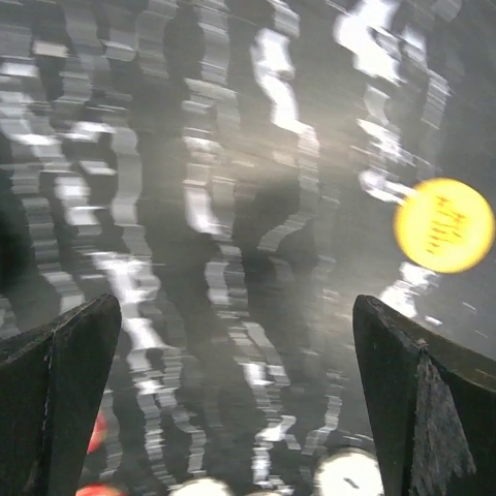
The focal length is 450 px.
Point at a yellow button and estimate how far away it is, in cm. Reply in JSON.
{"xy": [446, 224], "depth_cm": 24.8}
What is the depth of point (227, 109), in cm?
24.8
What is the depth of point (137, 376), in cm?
27.0
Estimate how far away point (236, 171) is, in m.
0.252
